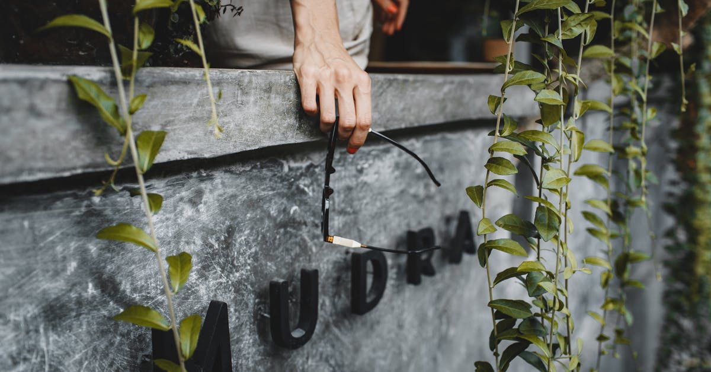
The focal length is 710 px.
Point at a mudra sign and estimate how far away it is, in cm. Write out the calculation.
Location: (309, 283)
Edges: (156, 358), (466, 212)
Span in pixels = √((466 - 156)² + (358 - 212)²) = 343 px
Physical span ≈ 38.2 cm
Depth = focal length × physical span / span in pixels = 710 × 38.2 / 343 = 79.1 cm
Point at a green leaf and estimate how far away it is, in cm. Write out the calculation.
Location: (76, 24)
Edges: (38, 28), (108, 30)
Span in pixels = √((108 - 38)² + (30 - 28)²) = 70 px
Physical span ≈ 5.2 cm
Depth = focal length × physical span / span in pixels = 710 × 5.2 / 70 = 52.7 cm
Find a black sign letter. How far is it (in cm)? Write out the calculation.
Location: (303, 311)
Edges: (285, 347), (304, 269)
Span in pixels = √((304 - 285)² + (347 - 269)²) = 80 px
Physical span ≈ 8.8 cm
Depth = focal length × physical span / span in pixels = 710 × 8.8 / 80 = 78.1 cm
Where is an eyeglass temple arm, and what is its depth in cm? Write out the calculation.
Location: (358, 245)
Edges: (324, 239), (439, 248)
Span in pixels = √((439 - 324)² + (248 - 239)²) = 115 px
Physical span ≈ 12.0 cm
Depth = focal length × physical span / span in pixels = 710 × 12.0 / 115 = 74.1 cm
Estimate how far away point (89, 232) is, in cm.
60.7
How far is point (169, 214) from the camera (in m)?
0.665
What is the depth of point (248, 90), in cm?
67.5
